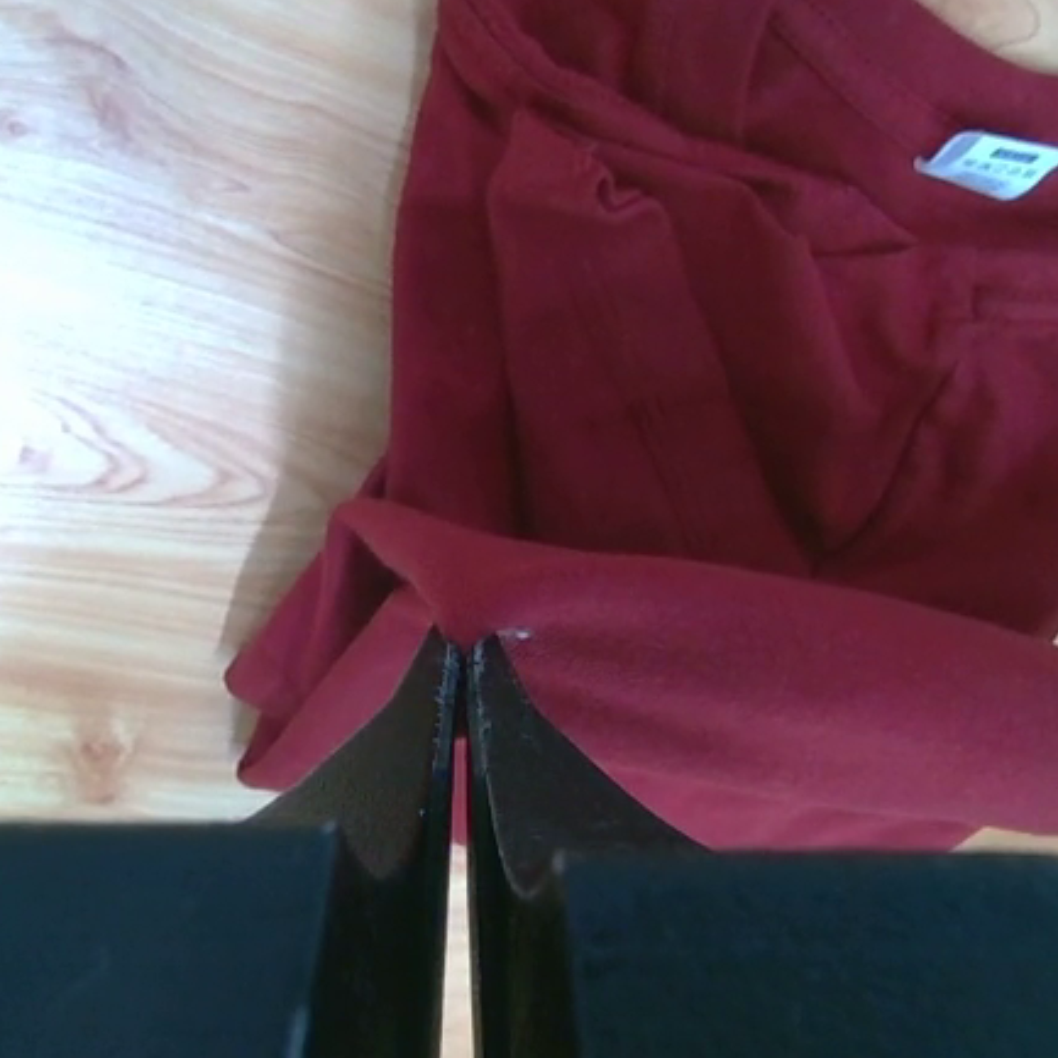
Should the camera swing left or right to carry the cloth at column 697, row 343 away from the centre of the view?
left
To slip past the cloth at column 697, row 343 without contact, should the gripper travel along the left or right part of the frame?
left
